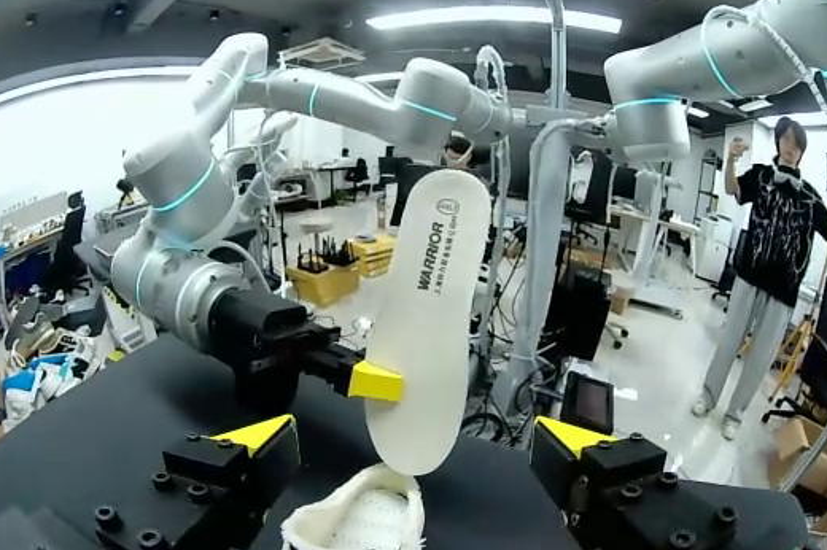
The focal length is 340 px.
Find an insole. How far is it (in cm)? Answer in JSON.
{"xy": [422, 323], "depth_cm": 24.4}
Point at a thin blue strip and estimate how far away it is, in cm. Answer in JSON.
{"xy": [419, 105], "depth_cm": 51.2}
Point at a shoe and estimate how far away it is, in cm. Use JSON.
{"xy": [352, 546], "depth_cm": 24.1}
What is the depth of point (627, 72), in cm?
34.6
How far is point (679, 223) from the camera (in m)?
3.001
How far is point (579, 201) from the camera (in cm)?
92.0
